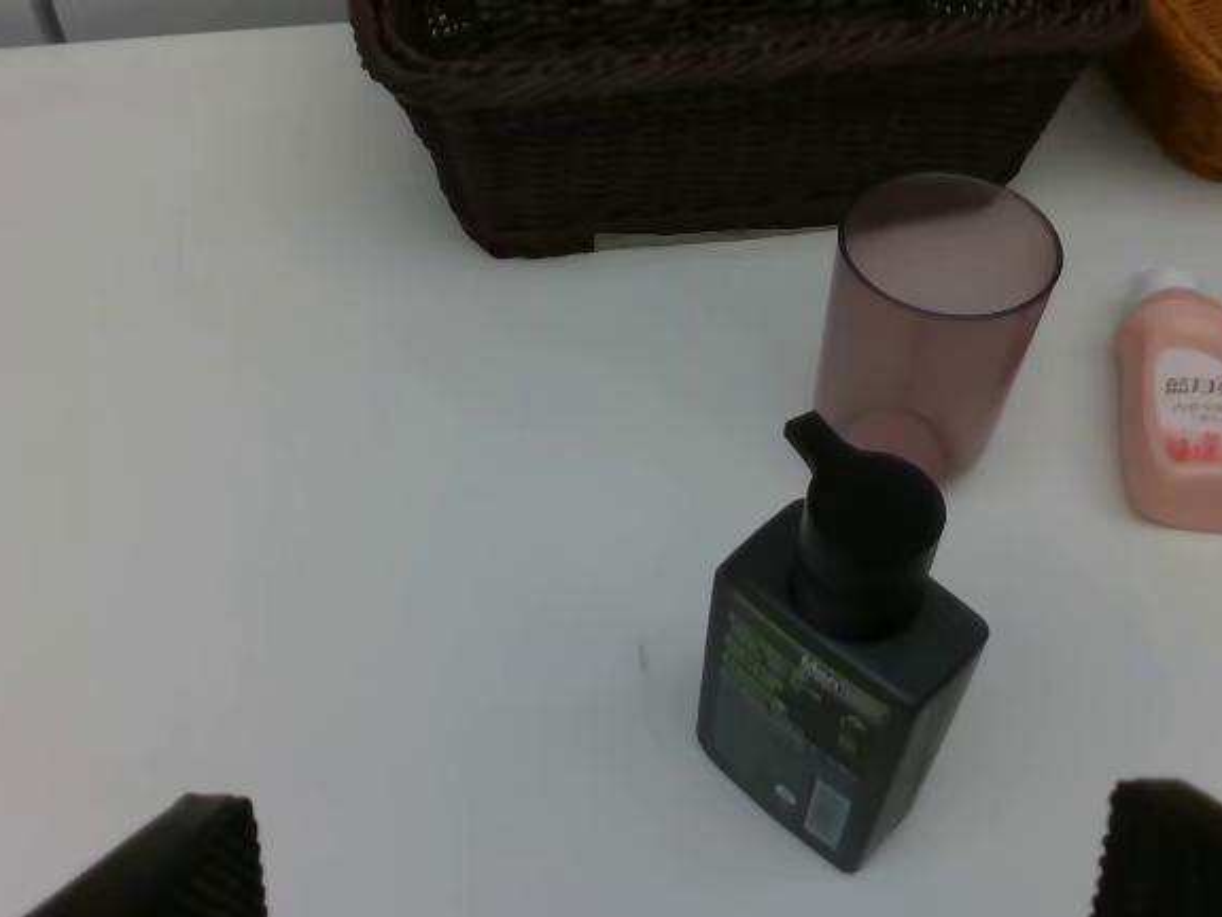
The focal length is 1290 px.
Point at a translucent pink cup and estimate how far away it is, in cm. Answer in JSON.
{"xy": [951, 260], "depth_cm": 43.7}
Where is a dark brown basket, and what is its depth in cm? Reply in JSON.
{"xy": [573, 117], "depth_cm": 49.4}
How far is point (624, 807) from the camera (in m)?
0.412
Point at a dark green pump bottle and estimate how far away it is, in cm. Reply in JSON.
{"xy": [841, 656], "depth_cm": 31.7}
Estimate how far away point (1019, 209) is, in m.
0.429
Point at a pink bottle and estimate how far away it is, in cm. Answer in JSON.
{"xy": [1210, 465], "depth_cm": 45.9}
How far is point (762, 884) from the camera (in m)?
0.397
